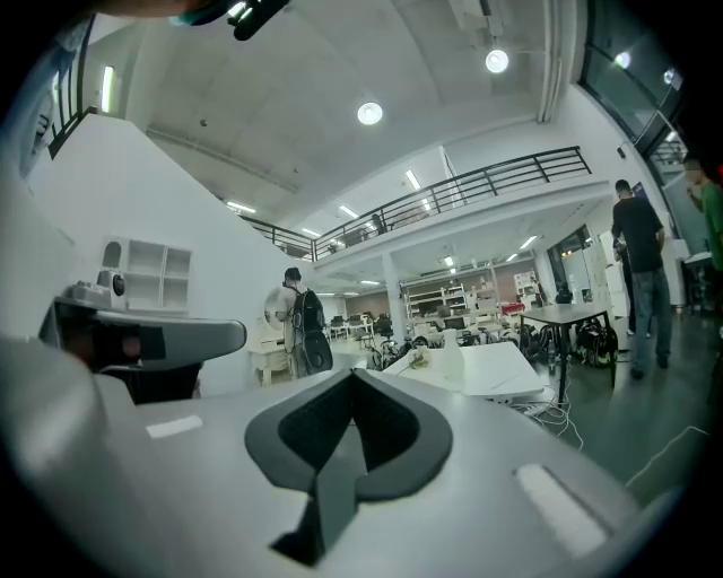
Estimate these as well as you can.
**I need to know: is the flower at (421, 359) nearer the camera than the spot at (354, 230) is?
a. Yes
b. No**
a.

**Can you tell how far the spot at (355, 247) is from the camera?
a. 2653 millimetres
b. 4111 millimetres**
b.

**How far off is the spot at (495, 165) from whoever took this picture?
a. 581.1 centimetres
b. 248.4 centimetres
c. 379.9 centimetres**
b.

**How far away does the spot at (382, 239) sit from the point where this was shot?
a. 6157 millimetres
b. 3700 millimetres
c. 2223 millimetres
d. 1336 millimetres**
b.

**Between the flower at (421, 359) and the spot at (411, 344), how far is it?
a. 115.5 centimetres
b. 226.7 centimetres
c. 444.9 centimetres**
b.

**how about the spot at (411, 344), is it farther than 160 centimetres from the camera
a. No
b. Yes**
b.

